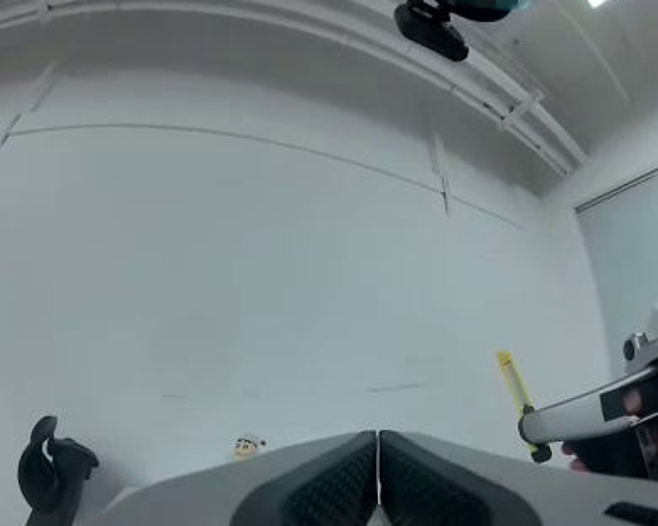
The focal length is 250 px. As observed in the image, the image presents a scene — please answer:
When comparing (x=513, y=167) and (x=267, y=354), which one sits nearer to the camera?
(x=267, y=354)

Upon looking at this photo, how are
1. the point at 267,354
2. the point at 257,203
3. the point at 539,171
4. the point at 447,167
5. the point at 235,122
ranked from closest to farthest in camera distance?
the point at 267,354 → the point at 257,203 → the point at 235,122 → the point at 447,167 → the point at 539,171

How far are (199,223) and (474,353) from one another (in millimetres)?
1349

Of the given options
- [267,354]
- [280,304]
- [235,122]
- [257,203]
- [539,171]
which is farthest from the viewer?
[539,171]

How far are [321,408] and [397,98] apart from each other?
6.664ft

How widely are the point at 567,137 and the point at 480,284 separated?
58.63 inches

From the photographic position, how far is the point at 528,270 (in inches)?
57.74

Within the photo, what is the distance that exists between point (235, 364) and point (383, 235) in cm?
82.6

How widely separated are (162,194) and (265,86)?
0.861m

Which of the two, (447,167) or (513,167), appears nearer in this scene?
(447,167)

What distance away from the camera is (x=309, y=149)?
4.079ft

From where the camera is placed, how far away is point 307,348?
884 mm

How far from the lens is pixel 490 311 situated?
3.965 feet

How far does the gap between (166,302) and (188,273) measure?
0.122 m

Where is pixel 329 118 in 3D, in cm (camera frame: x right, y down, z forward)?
(-1.5, -81.3, 139.4)

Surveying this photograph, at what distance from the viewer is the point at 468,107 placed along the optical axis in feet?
6.758

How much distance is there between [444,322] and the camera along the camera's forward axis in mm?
1090

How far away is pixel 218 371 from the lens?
77.3cm

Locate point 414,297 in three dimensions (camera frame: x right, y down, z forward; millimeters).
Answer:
(382, 151, 1095)

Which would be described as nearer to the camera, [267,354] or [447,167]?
[267,354]

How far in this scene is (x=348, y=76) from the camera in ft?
5.393

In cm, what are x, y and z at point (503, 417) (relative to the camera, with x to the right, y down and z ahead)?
(90.5, 79.5, 97.4)

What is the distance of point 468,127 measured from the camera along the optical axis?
1936 millimetres
